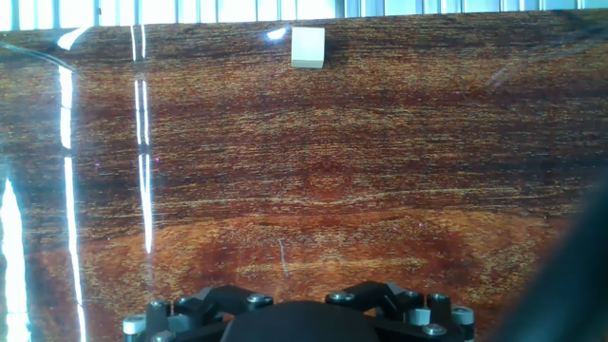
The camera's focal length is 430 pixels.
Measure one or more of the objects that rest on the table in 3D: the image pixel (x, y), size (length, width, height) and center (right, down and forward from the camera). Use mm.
1. white cube block: [308, 44]; [32, 29, 27]; [4, -115, 409] mm

